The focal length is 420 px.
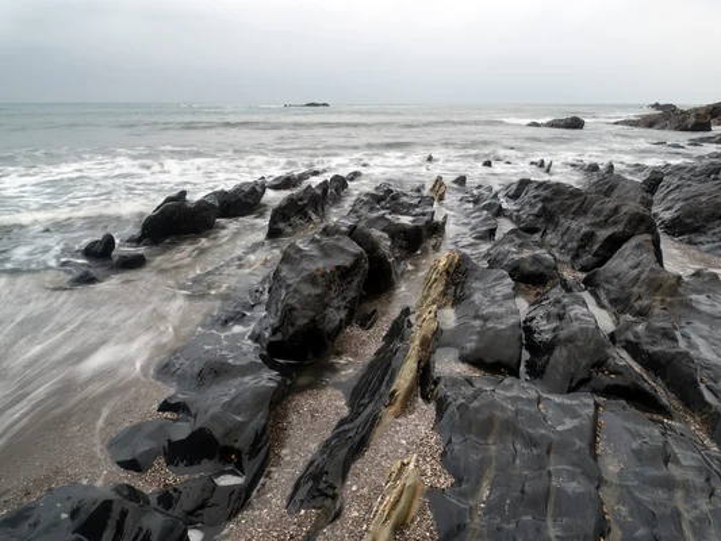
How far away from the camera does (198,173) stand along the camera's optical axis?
56.3 feet

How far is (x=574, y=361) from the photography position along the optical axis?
392 cm

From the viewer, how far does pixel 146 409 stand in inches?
159

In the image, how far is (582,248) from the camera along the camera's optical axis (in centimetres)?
757

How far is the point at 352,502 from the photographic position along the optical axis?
2.77 meters

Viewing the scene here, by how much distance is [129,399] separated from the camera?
422 cm

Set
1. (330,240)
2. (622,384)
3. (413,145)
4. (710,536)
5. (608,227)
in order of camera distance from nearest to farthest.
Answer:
(710,536) → (622,384) → (330,240) → (608,227) → (413,145)

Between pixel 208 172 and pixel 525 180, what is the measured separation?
12409 mm

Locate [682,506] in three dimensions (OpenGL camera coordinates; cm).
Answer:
(183, -135, -238)

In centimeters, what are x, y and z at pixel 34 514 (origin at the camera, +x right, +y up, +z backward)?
(-199, -149, -258)

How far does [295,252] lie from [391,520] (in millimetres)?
3891

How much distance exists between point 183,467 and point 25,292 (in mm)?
5257

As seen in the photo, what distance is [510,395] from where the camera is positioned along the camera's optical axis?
3.32 m

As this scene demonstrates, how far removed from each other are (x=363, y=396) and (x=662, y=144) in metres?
32.7

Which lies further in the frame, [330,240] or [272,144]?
[272,144]

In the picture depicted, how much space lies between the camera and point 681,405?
373cm

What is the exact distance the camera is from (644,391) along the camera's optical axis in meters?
3.58

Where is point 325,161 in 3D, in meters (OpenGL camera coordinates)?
(-1.72, 5.33, -20.56)

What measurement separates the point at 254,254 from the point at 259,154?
15.7 m

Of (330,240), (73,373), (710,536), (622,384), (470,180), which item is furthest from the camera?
(470,180)

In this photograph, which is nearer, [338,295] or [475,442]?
[475,442]

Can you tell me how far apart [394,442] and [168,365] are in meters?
2.88

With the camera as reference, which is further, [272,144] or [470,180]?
[272,144]
